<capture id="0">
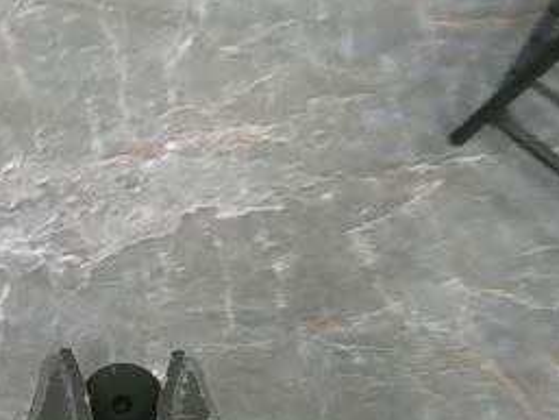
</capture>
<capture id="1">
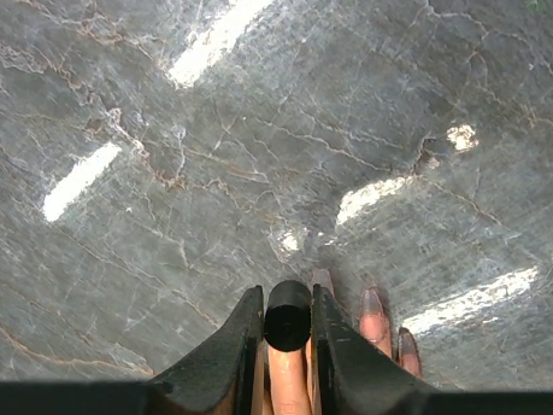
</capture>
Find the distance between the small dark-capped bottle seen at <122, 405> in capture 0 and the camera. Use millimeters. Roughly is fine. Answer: 143
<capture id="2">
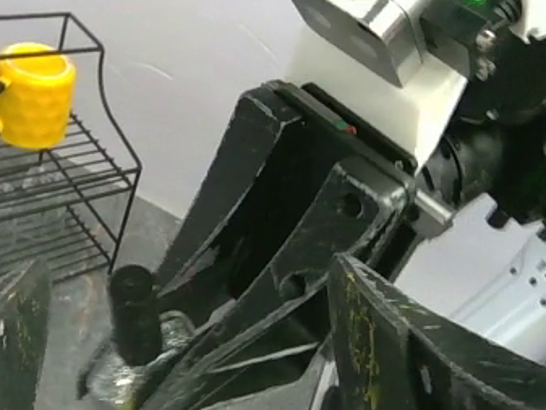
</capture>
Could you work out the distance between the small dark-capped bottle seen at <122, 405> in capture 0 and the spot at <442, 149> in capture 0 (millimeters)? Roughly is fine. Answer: 161
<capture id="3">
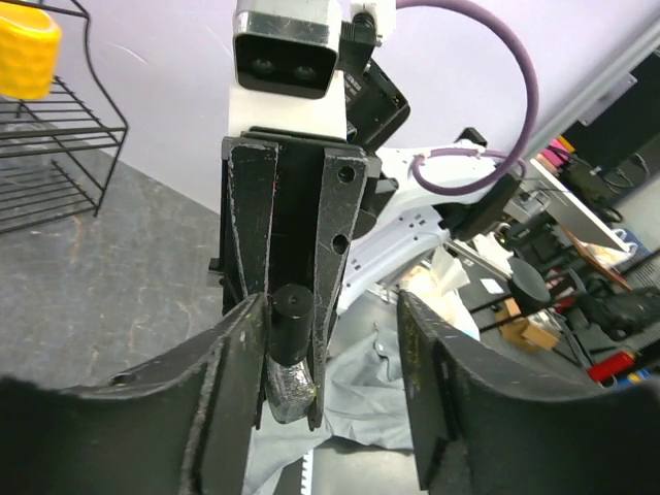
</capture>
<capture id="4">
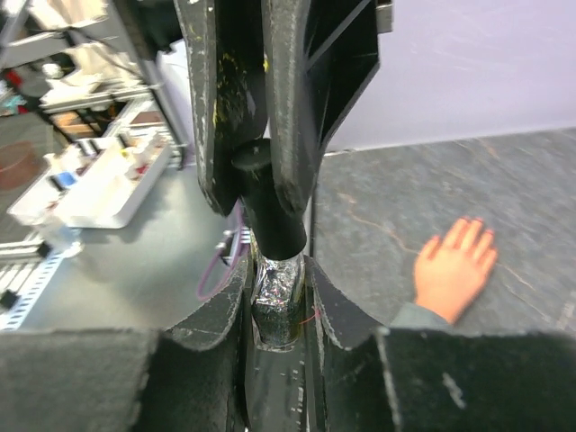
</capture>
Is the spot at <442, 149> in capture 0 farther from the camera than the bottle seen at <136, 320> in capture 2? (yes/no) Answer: yes
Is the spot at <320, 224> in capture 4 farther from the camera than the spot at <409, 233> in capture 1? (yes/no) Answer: yes
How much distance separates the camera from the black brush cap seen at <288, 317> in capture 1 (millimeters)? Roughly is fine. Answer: 141
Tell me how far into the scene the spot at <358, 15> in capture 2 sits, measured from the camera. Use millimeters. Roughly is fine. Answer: 171
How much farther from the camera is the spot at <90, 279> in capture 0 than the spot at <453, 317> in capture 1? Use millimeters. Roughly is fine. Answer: 38
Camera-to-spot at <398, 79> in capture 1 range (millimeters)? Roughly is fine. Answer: 147
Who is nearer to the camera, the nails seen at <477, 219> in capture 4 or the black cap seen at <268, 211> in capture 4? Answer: black cap
